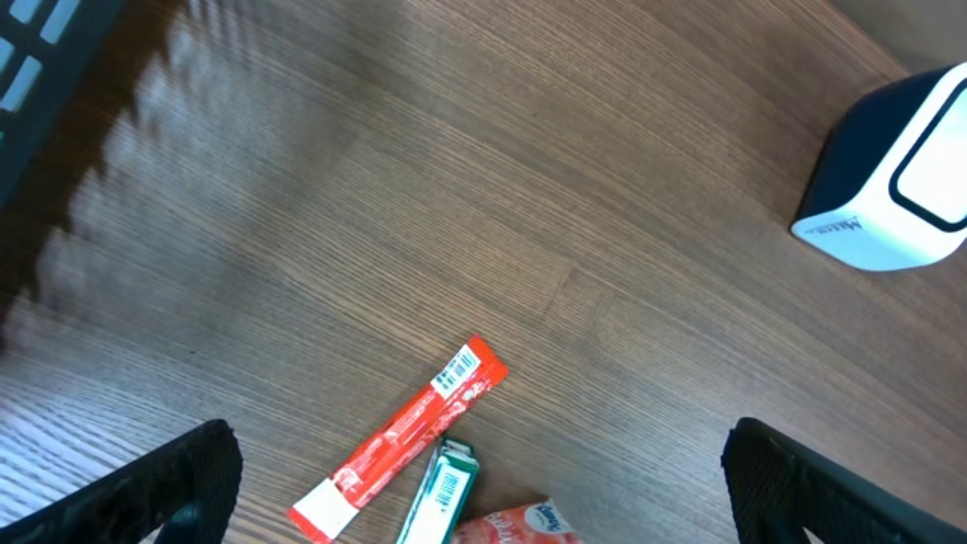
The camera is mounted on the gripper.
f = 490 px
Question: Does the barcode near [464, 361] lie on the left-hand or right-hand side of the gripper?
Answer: Left, no doubt.

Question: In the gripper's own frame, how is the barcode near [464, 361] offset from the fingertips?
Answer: You'd move 1.2 cm left, 11.5 cm down and 18.4 cm forward.

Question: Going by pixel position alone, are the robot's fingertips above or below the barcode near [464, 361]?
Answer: The robot's fingertips appear below the barcode near [464, 361] in the picture.

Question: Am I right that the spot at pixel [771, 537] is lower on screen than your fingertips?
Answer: Yes.

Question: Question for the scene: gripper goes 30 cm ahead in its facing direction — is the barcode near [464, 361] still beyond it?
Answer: no

